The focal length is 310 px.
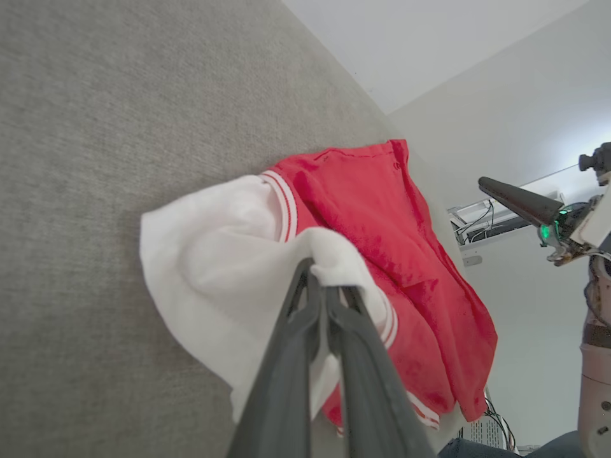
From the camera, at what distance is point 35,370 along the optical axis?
97mm

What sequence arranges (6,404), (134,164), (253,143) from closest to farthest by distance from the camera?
(6,404) < (134,164) < (253,143)

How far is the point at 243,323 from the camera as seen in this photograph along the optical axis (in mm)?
126

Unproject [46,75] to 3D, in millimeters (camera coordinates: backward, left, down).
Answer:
(-117, 97, -58)

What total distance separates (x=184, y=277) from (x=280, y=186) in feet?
0.239

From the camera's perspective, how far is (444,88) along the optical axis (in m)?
0.696

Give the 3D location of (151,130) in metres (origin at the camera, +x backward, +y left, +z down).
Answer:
(-0.142, 0.068, -0.044)

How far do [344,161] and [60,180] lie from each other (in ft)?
0.613

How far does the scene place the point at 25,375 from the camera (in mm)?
95

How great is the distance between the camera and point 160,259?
12.6cm

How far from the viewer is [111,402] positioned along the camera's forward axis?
0.360 feet

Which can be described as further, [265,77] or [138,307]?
[265,77]

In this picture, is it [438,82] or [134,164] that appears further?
[438,82]

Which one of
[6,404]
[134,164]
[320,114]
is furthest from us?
[320,114]

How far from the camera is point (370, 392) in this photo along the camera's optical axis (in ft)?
0.205

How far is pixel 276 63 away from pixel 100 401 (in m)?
0.229

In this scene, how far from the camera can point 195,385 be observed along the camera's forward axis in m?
0.131

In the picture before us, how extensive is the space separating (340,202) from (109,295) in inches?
5.70

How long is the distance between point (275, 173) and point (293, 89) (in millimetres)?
101

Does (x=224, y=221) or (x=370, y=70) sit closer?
(x=224, y=221)

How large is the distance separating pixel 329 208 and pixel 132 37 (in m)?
0.138

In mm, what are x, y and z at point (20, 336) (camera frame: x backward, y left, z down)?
(-96, 85, 32)

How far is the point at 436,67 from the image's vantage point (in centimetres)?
63.7
